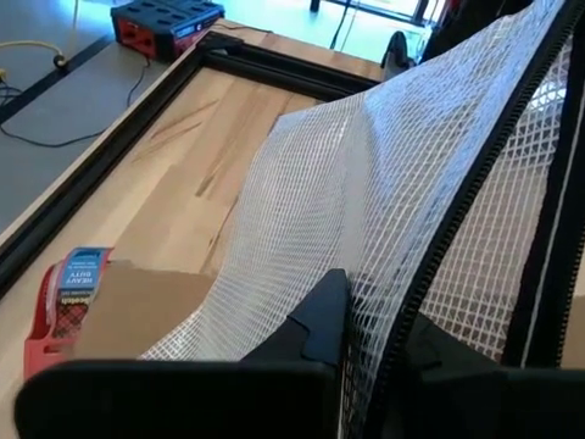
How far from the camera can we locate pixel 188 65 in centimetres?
59.4

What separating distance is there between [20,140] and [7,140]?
38 millimetres

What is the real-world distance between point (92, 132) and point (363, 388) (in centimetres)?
176.8

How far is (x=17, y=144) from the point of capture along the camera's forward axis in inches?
58.81

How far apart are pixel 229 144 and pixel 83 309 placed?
0.283 metres

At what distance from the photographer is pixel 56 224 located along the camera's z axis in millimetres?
376

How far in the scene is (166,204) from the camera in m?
0.424

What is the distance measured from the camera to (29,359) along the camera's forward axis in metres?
0.263

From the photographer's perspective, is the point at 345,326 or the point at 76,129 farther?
the point at 76,129

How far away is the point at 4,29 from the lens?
1.975 m

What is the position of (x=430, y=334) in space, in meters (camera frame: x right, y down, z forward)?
(0.024, 0.020, 0.068)

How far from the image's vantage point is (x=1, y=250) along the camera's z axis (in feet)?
1.111

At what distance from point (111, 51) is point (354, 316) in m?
2.305

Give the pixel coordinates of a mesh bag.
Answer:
(390, 209)

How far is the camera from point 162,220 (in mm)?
410

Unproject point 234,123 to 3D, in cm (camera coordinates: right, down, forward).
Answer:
(-7.7, -12.8, 53.6)

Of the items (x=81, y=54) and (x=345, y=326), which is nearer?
(x=345, y=326)

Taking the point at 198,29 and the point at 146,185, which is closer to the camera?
the point at 146,185
